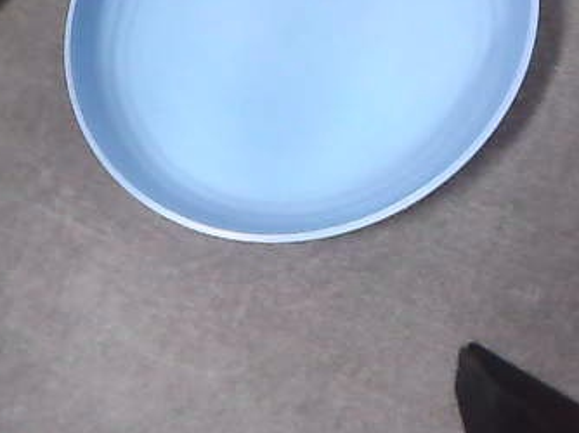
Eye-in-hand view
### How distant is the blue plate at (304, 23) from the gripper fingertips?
roughly 10.0 in

